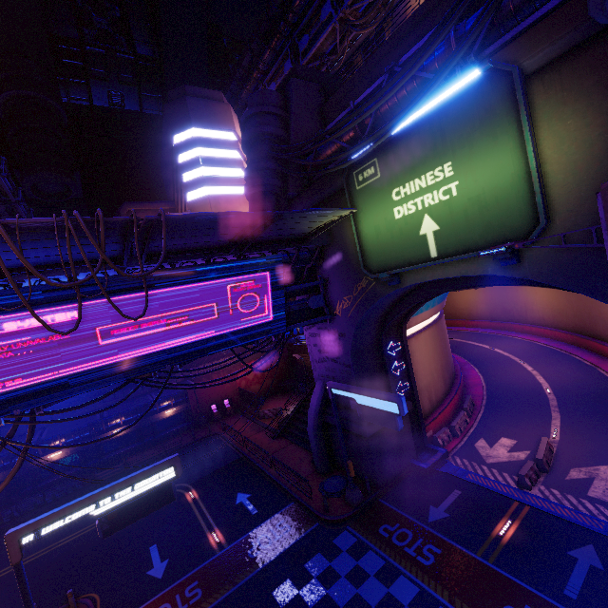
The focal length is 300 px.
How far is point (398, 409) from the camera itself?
1355cm

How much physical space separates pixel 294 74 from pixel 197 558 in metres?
29.8

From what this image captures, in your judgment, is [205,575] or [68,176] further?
[68,176]

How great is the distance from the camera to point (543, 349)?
36156 mm

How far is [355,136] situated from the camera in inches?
611

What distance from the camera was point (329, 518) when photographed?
17016mm

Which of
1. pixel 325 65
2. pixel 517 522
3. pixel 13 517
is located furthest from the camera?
pixel 325 65

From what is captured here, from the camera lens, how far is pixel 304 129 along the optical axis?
1953cm

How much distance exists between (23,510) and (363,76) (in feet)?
132

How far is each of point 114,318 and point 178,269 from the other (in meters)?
3.06

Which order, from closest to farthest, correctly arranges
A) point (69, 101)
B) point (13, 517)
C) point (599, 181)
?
1. point (599, 181)
2. point (13, 517)
3. point (69, 101)

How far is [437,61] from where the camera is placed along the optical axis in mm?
11562

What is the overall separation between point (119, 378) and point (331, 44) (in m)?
40.9

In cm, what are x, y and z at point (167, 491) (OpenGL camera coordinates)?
(-544, -749, -1213)

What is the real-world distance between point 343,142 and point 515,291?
134 feet

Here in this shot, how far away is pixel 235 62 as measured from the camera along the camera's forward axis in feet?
220

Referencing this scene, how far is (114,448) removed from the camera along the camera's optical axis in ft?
103

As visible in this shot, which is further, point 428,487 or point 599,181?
point 428,487

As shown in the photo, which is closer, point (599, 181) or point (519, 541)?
point (599, 181)

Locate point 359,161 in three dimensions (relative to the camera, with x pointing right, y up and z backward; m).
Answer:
(2.62, 6.69, -14.31)

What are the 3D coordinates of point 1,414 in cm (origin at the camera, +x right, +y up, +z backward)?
(-1037, -379, -1041)

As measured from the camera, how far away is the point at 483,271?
11469 millimetres

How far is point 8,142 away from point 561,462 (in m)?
67.4
